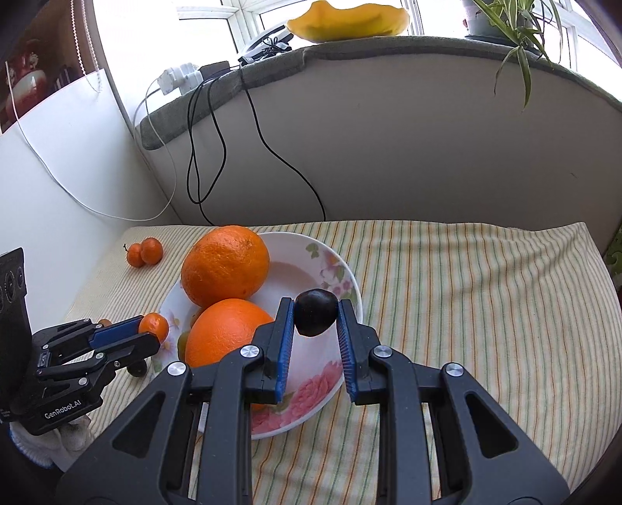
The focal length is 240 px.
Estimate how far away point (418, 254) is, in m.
0.201
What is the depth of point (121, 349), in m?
0.113
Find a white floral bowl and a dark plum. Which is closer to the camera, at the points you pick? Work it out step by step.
White floral bowl: at (346, 272), depth ≈ 16.9 cm
Dark plum: at (315, 316), depth ≈ 11.0 cm
Depths: 11.0 < 16.9
Closer to the camera: dark plum
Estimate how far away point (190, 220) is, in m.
0.572
